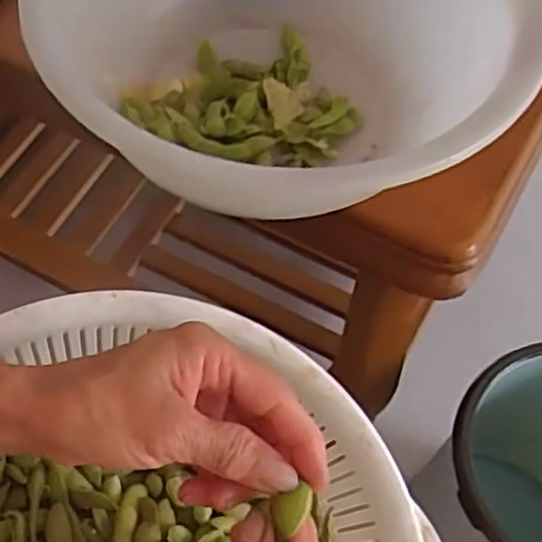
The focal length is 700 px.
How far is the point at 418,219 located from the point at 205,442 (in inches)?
11.50

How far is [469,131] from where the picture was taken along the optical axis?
1.350 ft

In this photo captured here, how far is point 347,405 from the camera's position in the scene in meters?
0.343

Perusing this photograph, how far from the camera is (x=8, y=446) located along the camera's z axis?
10.02 inches

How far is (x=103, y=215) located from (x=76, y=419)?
74.7cm

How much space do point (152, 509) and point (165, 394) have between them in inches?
4.35

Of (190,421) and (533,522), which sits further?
(533,522)

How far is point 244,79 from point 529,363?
1.216 ft

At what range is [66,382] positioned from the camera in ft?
0.823

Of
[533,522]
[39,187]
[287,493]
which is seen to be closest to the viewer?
[287,493]

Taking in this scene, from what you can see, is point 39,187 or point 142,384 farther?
point 39,187

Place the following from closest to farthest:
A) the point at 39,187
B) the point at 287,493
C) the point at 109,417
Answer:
the point at 109,417
the point at 287,493
the point at 39,187

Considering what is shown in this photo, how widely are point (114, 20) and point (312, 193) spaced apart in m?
0.224

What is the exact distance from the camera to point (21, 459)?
318 mm

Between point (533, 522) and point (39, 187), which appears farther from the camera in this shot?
point (39, 187)

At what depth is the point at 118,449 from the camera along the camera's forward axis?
0.813 feet

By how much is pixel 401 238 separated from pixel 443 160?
10.8cm

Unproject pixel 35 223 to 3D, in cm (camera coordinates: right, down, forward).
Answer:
(-33.0, -6.6, 95.3)

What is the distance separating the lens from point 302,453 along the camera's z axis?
273 millimetres

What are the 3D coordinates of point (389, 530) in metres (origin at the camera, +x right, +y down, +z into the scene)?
(0.055, 0.123, 0.329)

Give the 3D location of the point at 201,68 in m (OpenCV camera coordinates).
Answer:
(-0.057, -0.152, 0.563)

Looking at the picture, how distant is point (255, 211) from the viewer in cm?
46.3

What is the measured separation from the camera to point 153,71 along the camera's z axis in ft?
1.821
